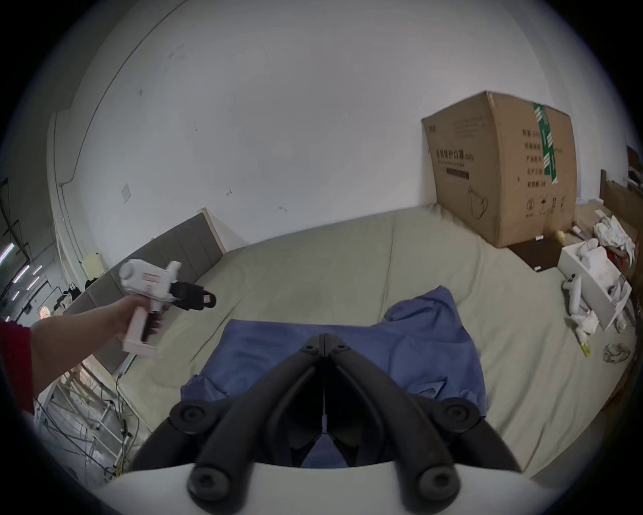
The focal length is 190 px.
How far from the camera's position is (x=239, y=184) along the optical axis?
1.101m

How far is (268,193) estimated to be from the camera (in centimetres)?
110.7

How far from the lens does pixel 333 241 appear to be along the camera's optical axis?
87.4cm

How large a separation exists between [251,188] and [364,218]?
0.723m

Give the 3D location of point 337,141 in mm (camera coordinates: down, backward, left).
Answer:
(-629, -905, -87)

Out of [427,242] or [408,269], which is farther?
[427,242]

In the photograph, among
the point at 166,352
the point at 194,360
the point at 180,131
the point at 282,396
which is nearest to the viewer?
the point at 282,396

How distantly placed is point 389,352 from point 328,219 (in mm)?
920

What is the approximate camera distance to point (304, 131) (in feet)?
2.945

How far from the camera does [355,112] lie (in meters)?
0.808

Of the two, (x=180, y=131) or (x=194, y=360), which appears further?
(x=180, y=131)

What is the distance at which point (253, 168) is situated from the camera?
40.84 inches

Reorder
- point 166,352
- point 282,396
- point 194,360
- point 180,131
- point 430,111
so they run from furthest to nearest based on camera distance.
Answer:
1. point 180,131
2. point 430,111
3. point 166,352
4. point 194,360
5. point 282,396

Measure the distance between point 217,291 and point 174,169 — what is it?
1.117 m

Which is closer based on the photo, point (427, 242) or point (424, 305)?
point (424, 305)

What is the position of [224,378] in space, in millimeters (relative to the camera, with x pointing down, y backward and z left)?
(275, -341, 221)

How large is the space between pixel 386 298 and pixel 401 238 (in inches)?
13.54

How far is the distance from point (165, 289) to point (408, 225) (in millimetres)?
892

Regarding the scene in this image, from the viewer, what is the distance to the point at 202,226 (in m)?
1.163

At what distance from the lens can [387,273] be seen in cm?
53.7

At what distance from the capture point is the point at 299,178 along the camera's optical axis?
40.83 inches

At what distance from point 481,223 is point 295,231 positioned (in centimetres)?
101.5

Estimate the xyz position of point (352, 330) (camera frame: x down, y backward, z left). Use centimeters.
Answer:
(15.8, -39.2, -6.8)
